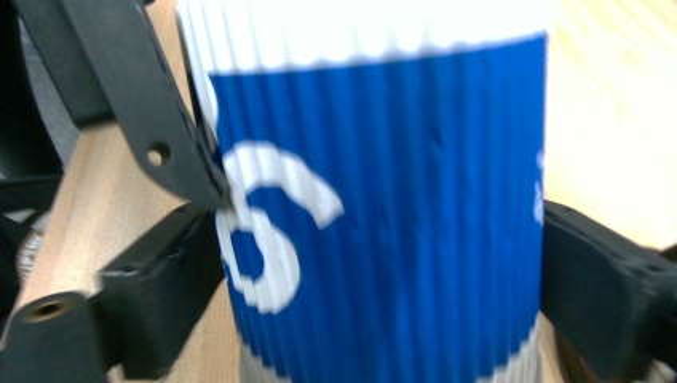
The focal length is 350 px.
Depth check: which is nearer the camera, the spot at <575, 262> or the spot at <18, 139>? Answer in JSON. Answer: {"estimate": "spot at <575, 262>"}
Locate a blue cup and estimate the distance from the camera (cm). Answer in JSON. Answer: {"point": [384, 209], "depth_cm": 5.0}
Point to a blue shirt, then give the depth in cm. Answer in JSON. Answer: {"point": null, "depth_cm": null}
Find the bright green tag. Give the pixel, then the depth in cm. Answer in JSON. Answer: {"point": null, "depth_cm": null}
